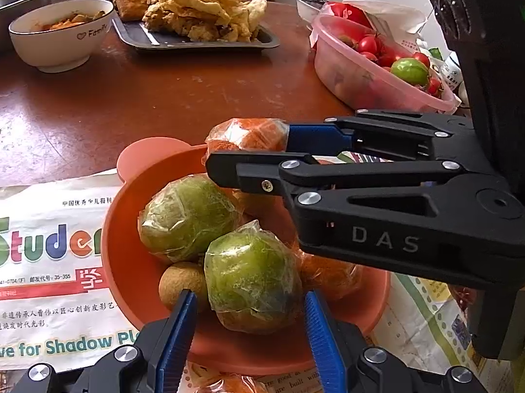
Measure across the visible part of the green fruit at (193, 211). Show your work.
True size ≈ 4.4 cm
Endpoints: (147, 248), (221, 190)
Size in pixels = √((221 − 147)² + (248 − 190)²) = 94 px
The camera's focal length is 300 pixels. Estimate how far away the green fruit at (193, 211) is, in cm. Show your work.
Depth = focal length × true size / size in pixels = 300 × 4.4 / 94 = 14.0 cm
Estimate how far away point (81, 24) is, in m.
0.189
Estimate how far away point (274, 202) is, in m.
0.168
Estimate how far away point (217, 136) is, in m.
0.149
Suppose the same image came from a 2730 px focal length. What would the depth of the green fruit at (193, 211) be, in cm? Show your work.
Depth = focal length × true size / size in pixels = 2730 × 4.4 / 94 = 127.8 cm
